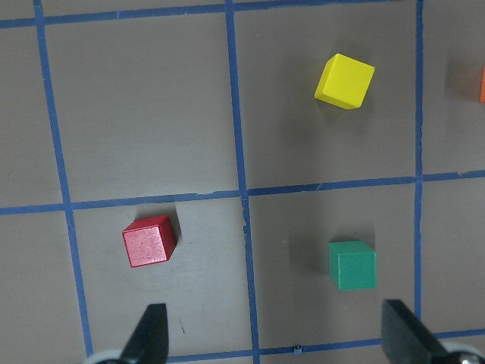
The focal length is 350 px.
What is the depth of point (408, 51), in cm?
45.9
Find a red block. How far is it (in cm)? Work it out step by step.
Pixel: (150, 243)
Endpoints: (126, 247), (174, 235)
Span in the image = sqrt((174 - 126)**2 + (247 - 235)**2) = 49 px
True span ~ 6.5 cm
Depth = focal length * true span / span in the image = 350 * 6.5 / 49 = 46.4 cm
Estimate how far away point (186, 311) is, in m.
0.507
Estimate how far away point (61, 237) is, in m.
0.485
